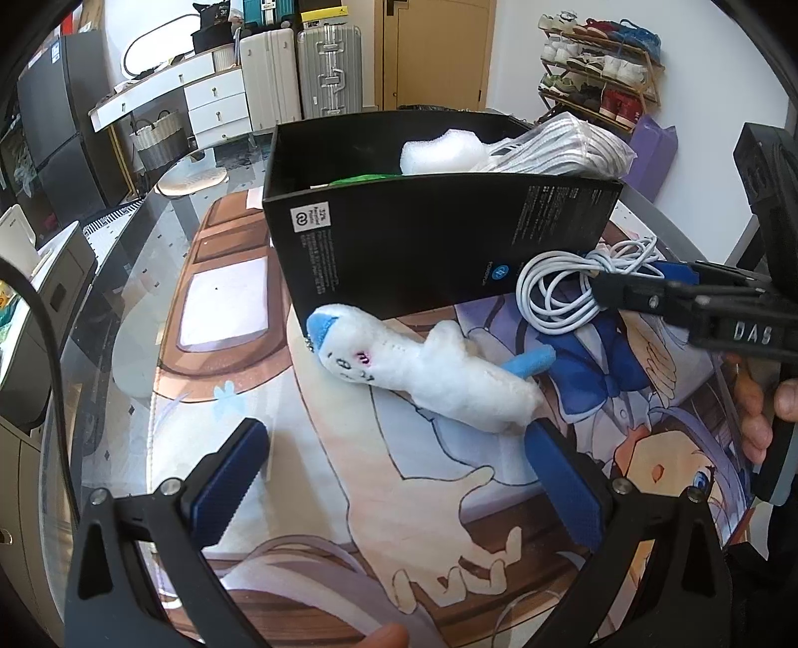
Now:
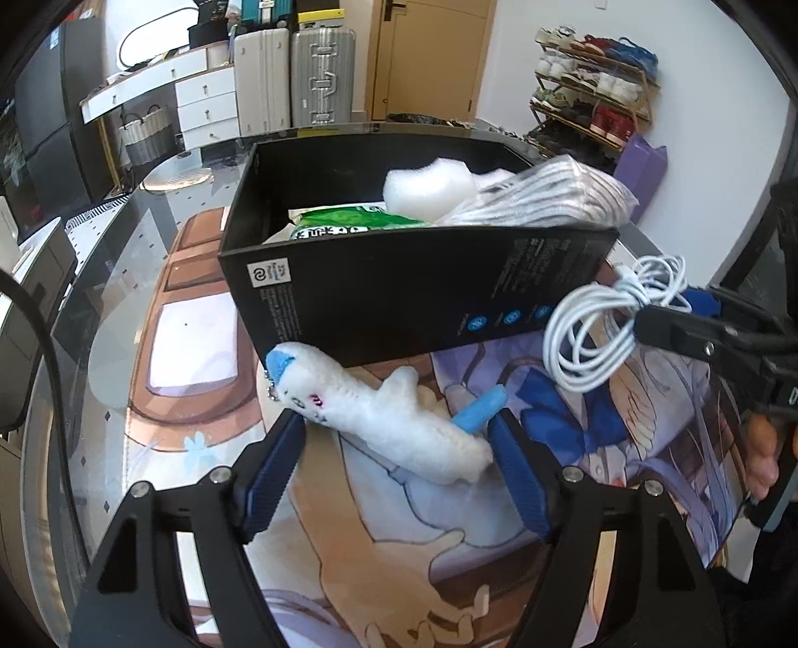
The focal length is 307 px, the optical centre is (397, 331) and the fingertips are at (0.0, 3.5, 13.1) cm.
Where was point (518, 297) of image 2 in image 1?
[536, 246]
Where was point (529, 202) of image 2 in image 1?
[537, 156]
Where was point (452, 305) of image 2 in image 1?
[476, 254]
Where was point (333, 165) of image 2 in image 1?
[354, 143]
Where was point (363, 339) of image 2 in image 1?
[396, 289]
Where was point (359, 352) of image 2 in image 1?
[392, 304]
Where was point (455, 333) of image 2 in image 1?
[480, 282]
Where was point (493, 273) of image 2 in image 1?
[512, 220]
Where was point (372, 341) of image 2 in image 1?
[403, 291]
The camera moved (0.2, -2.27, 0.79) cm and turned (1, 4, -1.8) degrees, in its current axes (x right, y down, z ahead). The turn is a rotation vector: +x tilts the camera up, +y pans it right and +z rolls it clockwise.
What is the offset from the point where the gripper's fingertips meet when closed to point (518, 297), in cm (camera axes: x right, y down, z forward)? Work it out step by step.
In image 1: (536, 246)
Lens distortion: too large to triangulate
Depth by eye ≈ 13.5 cm
Right of the camera ≈ 5.7 cm
Down from the camera ≈ -1.6 cm
Offset = (right, down, depth) − fingertips = (5.7, -1.6, 13.5) − (0.0, 3.5, 13.1) = (5.7, -5.1, 0.4) cm
Is that point where the fingertips would close? no
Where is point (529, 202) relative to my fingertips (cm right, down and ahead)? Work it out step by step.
In image 1: (537, 156)
Lens distortion: too large to triangulate
Depth by eye ≈ 11.1 cm
Right of the camera ≈ 5.5 cm
Down from the camera ≈ -5.4 cm
Offset = (right, down, depth) − fingertips = (5.5, -5.4, 11.1) − (0.0, 3.5, 13.1) = (5.5, -8.9, -2.0) cm
Is that point where the fingertips would close? no
